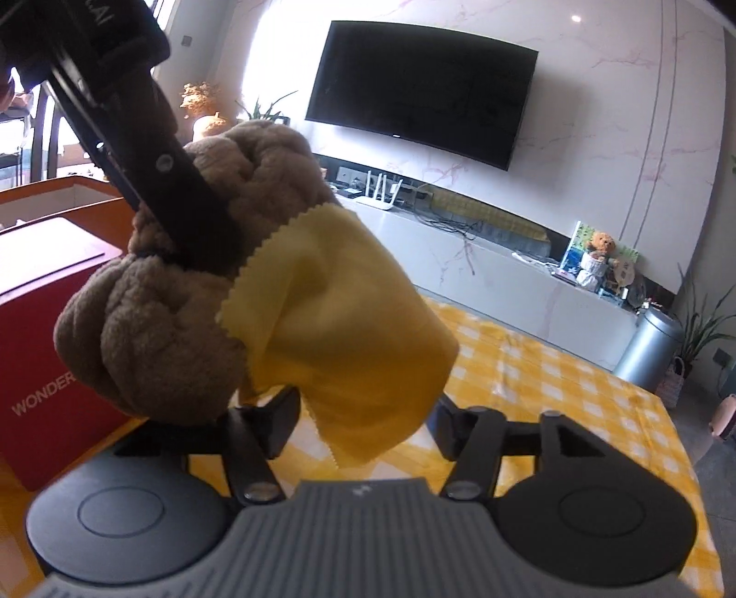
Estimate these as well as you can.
distance from camera to the point at column 323, row 130?
roughly 6.2 feet

how much farther is the point at column 271, row 26 compared to the point at column 458, row 378
roughly 4.6 feet

Measure how far the point at column 500, row 318 and the point at column 560, row 278 are from each other.
roughly 1.2 feet

Estimate, in the real 3D scene, the distance from the point at column 323, row 130 to the point at column 271, row 26.
roughly 3.3 feet

So is the point at column 560, row 278 further from the camera than 3 feet, would you say? (Y/N)
Y

In this picture, how far from the camera is the point at column 556, row 258?
roughly 5.3 feet

